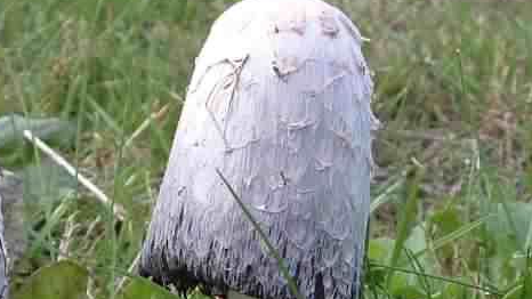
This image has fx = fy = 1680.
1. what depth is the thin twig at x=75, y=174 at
579 mm.
